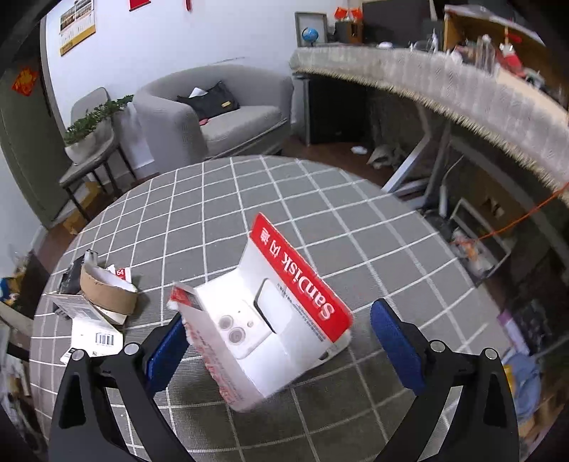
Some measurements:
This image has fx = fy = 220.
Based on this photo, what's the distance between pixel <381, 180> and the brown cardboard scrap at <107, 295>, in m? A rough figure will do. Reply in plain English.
roughly 1.26m
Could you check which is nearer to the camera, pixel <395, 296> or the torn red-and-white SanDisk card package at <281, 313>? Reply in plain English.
Closer: the torn red-and-white SanDisk card package at <281, 313>
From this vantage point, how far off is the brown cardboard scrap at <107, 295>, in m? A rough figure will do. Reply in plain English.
Looks like 0.12m.
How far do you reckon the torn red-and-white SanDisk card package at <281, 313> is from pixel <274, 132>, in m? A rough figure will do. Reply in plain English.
roughly 1.08m
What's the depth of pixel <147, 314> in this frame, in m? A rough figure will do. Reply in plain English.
0.14m.
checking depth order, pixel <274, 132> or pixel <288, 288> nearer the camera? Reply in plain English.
pixel <288, 288>
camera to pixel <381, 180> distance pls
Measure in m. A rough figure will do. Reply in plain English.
Looks like 1.11m.
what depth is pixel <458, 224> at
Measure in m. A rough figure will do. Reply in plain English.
Somewhere near 0.73m.
